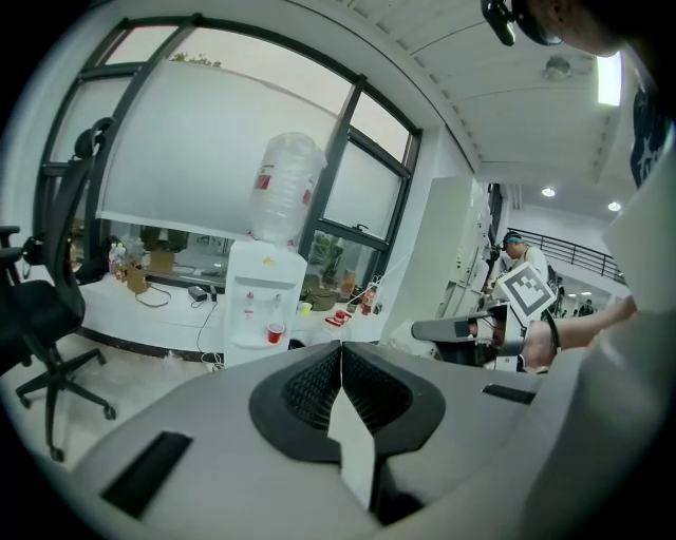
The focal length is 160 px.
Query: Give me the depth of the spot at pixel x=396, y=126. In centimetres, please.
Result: The spot at pixel x=396, y=126 sits about 140.6 centimetres away.
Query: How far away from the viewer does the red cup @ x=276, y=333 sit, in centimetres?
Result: About 64.2 centimetres.
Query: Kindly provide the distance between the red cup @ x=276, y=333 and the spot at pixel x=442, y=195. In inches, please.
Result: Around 66.4 inches.
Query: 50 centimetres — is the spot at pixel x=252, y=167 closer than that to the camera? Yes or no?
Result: no
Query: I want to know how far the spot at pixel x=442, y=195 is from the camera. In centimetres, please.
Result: Maybe 126.3 centimetres.
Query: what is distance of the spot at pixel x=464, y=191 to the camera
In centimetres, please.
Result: Around 108.6 centimetres.
